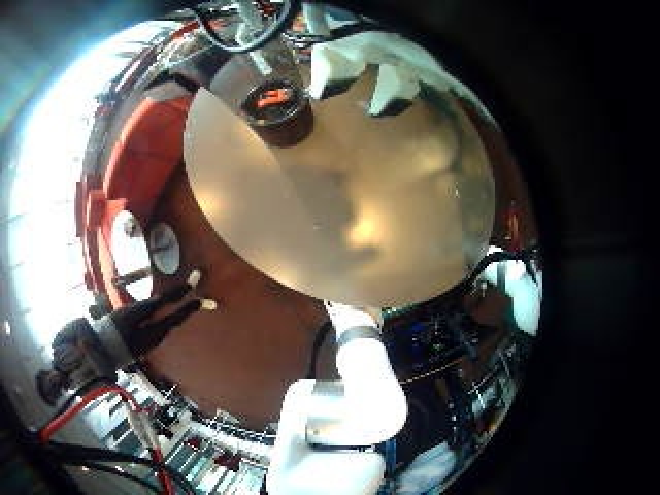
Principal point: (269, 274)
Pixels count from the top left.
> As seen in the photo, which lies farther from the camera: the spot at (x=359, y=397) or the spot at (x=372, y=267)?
the spot at (x=372, y=267)
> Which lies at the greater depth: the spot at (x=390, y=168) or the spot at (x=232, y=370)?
the spot at (x=232, y=370)
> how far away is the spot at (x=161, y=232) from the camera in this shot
147.4 cm
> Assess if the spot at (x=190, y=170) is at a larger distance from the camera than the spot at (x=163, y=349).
no
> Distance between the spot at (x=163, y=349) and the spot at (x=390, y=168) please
339.9 cm
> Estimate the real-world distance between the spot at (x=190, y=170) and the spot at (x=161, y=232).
150.0 cm
